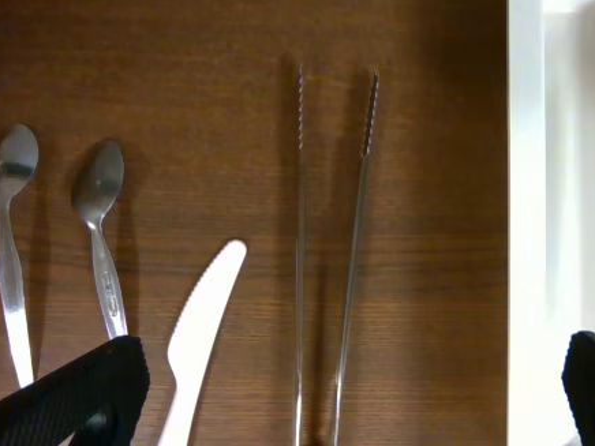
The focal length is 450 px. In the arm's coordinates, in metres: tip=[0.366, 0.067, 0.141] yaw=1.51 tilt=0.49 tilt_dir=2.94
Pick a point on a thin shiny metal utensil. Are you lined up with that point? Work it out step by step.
Thin shiny metal utensil: at (374, 93)
Spot straight below the gripper: (336, 270)
Offset right in the image ≈ 0.020 m
Offset up in the image ≈ 0.098 m
Image right, in the arm's axes = (cos(yaw), sin(yaw)) = (cos(1.51), sin(1.51)) = (0.061, 0.998)
Image up, in the arm's axes = (-sin(yaw), cos(yaw)) = (-0.998, 0.061)
Move = offset right · image right + offset up · image up = 0.020 · (0.061, 0.998) + 0.098 · (-0.998, 0.061) = (-0.097, 0.026) m
Target = tip + move = (0.366, 0.067) + (-0.097, 0.026) = (0.269, 0.093) m
Distance to move = √((-0.097)² + 0.026²) = 0.100 m
Lined up (within 0.02 m)? 0.100 ≥ 0.02, so no
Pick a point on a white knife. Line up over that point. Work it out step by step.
White knife: at (198, 323)
Spot straight below the gripper: (336, 270)
Offset right in the image ≈ -0.073 m
Offset up in the image ≈ -0.029 m
Image right, in the arm's axes = (cos(yaw), sin(yaw)) = (cos(1.51), sin(1.51)) = (0.061, 0.998)
Image up, in the arm's axes = (-sin(yaw), cos(yaw)) = (-0.998, 0.061)
Move = offset right · image right + offset up · image up = -0.073 · (0.061, 0.998) + (-0.029) · (-0.998, 0.061) = (0.024, -0.075) m
Target = tip + move = (0.366, 0.067) + (0.024, -0.075) = (0.390, -0.008) m
Distance to move = √(0.024² + (-0.075)²) = 0.079 m
Lined up before moving (within 0.02 m)? 0.079 ≥ 0.02, so no
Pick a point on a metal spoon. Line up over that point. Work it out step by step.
Metal spoon: at (94, 191)
Spot straight below the gripper: (336, 270)
Offset right in the image ≈ -0.129 m
Offset up in the image ≈ 0.042 m
Image right, in the arm's axes = (cos(yaw), sin(yaw)) = (cos(1.51), sin(1.51)) = (0.061, 0.998)
Image up, in the arm's axes = (-sin(yaw), cos(yaw)) = (-0.998, 0.061)
Move = offset right · image right + offset up · image up = -0.129 · (0.061, 0.998) + 0.042 · (-0.998, 0.061) = (-0.050, -0.126) m
Target = tip + move = (0.366, 0.067) + (-0.050, -0.126) = (0.316, -0.059) m
Distance to move = √((-0.050)² + (-0.126)²) = 0.136 m
Lined up before moving (within 0.02 m)? 0.136 ≥ 0.02, so no
